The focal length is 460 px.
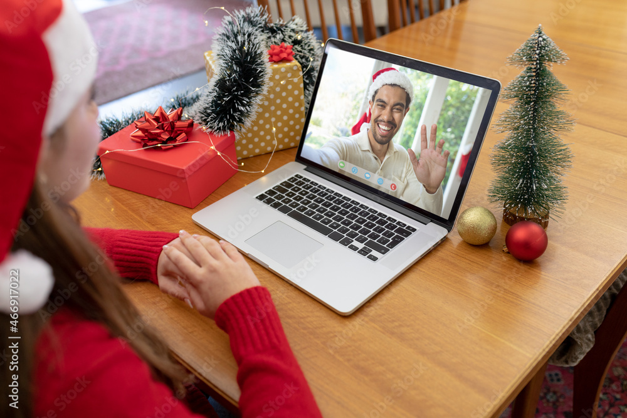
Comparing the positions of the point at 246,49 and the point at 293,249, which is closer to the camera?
the point at 293,249

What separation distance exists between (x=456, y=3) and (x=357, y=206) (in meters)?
1.55

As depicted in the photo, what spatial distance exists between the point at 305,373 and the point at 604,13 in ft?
5.47

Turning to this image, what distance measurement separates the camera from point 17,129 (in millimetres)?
391

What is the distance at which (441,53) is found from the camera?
1350 mm

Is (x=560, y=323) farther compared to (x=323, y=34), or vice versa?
(x=323, y=34)

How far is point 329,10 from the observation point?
2.69 metres

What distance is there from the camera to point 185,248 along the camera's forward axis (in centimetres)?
70

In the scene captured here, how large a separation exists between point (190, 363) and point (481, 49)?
1.23 metres

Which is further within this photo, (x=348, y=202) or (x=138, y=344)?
(x=348, y=202)

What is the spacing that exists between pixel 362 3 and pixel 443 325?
50.5 inches

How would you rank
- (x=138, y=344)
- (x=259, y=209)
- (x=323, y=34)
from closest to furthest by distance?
1. (x=138, y=344)
2. (x=259, y=209)
3. (x=323, y=34)

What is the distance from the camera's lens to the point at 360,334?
2.04ft

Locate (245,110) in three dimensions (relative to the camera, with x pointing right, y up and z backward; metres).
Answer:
(-0.13, 0.19, -0.90)

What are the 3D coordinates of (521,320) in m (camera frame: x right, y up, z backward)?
(0.29, -0.15, -0.63)

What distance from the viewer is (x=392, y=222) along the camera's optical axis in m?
0.79

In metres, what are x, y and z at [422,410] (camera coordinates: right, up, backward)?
(0.13, -0.23, -0.53)

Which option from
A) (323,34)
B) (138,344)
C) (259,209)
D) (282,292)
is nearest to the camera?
(138,344)

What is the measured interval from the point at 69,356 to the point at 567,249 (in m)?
0.71

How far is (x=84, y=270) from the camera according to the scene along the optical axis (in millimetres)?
505

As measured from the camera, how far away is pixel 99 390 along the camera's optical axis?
448 mm

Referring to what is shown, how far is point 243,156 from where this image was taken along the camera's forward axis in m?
0.99

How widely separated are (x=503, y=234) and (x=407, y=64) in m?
0.33
